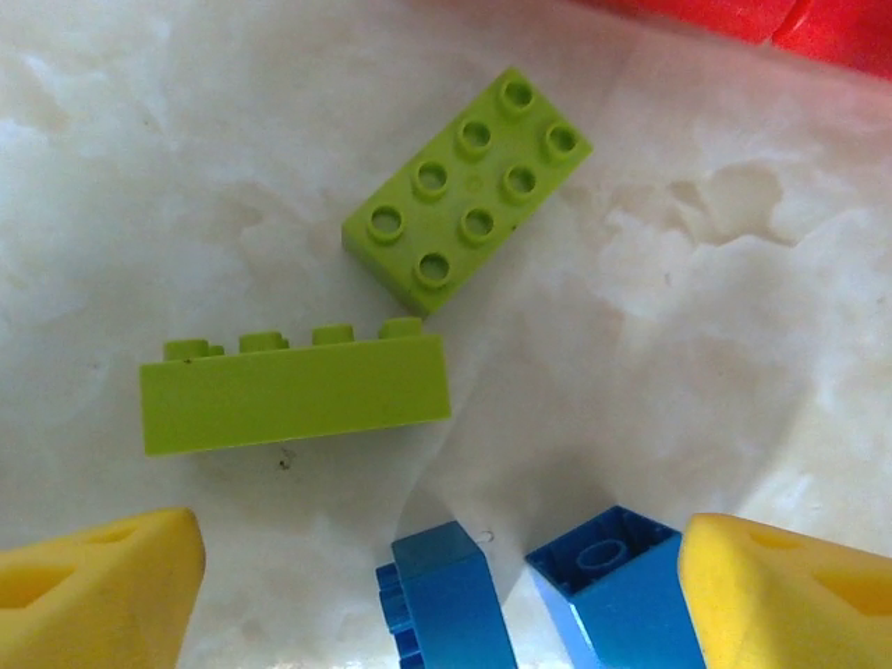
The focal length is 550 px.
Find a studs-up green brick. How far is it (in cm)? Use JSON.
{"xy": [448, 209], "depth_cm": 13.6}
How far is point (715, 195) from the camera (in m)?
0.17
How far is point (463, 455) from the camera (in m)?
0.15
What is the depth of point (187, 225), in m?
0.14
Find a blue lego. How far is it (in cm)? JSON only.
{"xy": [438, 593], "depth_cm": 11.6}
